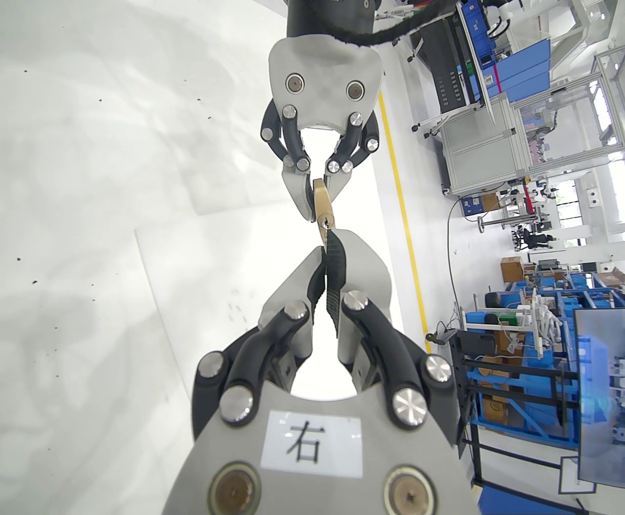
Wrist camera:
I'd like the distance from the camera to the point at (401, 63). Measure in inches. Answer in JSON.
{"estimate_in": 105.4}
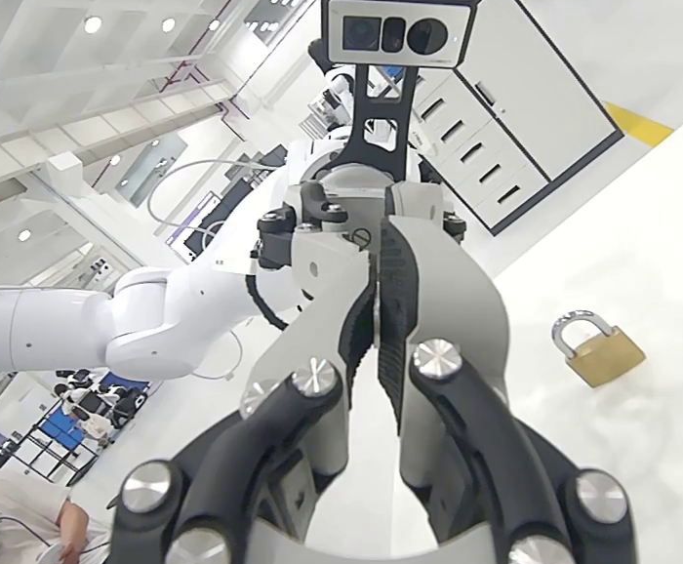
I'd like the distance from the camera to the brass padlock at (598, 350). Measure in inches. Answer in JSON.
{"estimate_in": 13.0}
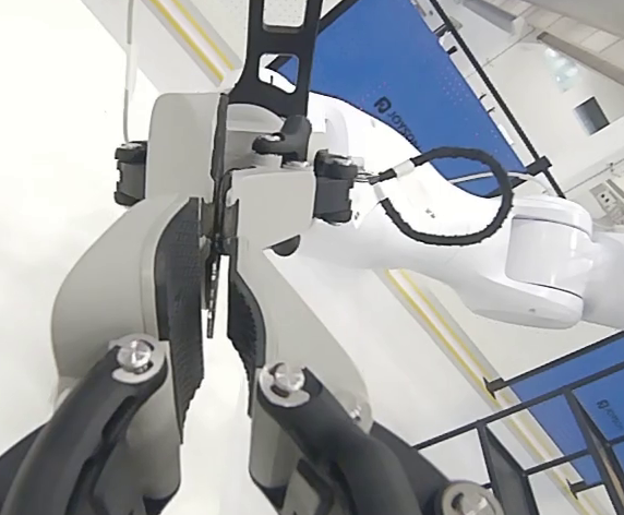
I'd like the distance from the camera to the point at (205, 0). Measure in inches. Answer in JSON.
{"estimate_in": 118.5}
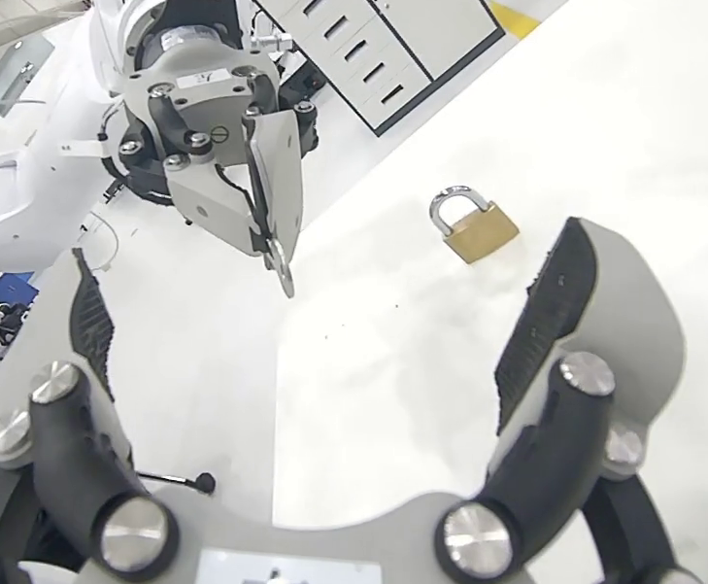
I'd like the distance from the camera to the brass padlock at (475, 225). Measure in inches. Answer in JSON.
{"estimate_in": 13.5}
